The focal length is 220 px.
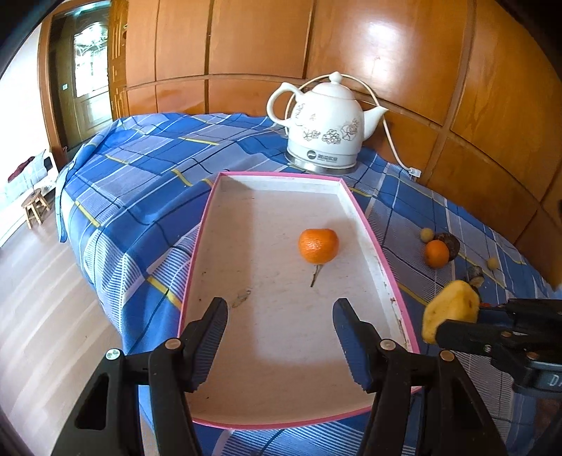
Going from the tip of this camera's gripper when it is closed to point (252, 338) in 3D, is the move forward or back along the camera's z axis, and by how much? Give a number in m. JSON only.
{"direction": "forward", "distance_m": 0.035}

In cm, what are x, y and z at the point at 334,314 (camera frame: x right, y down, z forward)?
(3.0, 3.8, 11.2)

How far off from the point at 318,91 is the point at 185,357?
0.416 meters

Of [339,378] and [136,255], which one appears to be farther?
[136,255]

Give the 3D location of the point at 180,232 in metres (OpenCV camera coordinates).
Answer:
(-0.118, -0.014, 0.238)

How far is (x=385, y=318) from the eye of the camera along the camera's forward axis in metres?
0.185

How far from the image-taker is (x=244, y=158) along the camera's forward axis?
0.382m

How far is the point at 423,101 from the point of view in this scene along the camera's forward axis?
0.332 metres

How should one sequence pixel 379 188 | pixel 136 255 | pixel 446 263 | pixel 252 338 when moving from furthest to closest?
pixel 379 188 > pixel 446 263 > pixel 136 255 > pixel 252 338

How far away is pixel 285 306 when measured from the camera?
7.47 inches

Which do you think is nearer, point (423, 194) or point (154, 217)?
point (154, 217)

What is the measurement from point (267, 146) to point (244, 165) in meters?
0.115

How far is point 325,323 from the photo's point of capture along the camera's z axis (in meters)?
0.180

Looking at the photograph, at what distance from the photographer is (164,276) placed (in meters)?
0.198

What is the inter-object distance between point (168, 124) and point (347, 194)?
2.032ft

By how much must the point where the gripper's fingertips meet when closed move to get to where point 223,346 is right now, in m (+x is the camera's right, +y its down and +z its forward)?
(-0.045, 0.048, 0.027)

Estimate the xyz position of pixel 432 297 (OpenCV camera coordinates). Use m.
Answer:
(0.188, 0.065, 0.212)

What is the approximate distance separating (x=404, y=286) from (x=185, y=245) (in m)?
0.252

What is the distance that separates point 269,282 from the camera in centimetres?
20.5

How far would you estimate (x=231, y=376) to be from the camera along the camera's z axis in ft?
0.462

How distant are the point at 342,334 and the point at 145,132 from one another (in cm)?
73.2

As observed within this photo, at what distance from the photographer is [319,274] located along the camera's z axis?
0.218 meters

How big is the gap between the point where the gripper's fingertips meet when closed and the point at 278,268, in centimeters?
8.9

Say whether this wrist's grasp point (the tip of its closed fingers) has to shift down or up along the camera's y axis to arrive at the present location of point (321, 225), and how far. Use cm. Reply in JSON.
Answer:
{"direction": "up", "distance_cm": 5.9}

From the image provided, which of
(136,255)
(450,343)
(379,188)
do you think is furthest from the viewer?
(379,188)

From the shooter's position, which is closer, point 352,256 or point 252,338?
point 252,338

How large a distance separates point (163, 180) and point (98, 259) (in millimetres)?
162
